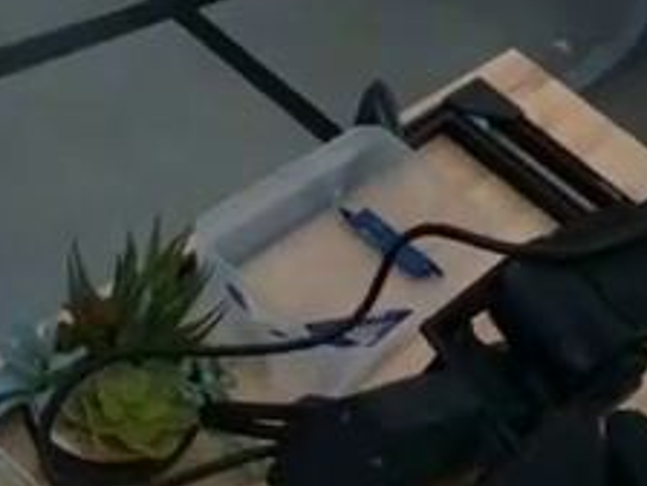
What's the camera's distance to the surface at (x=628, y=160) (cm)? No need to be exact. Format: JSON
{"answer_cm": 93}
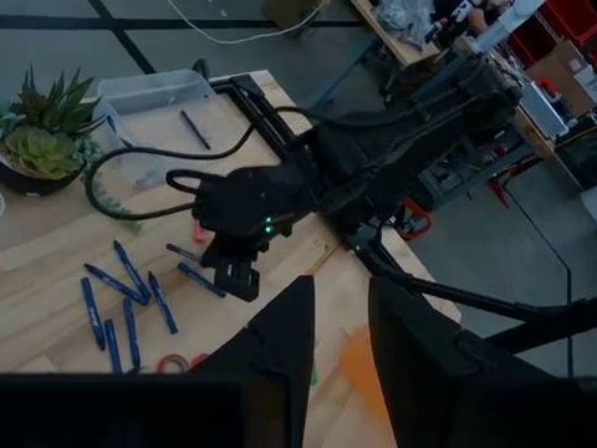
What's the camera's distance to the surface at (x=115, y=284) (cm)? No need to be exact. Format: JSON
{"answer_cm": 49}
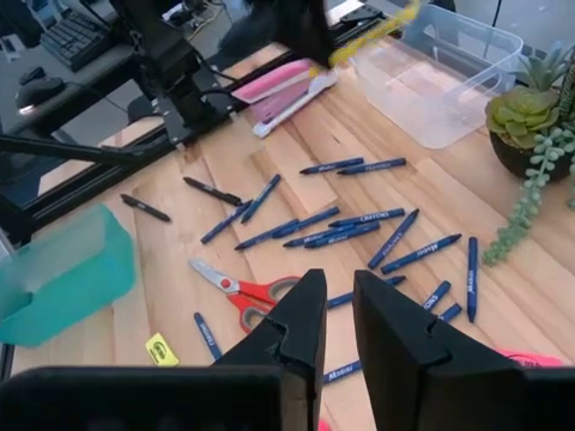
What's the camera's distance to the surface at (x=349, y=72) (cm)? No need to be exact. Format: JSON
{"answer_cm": 65}
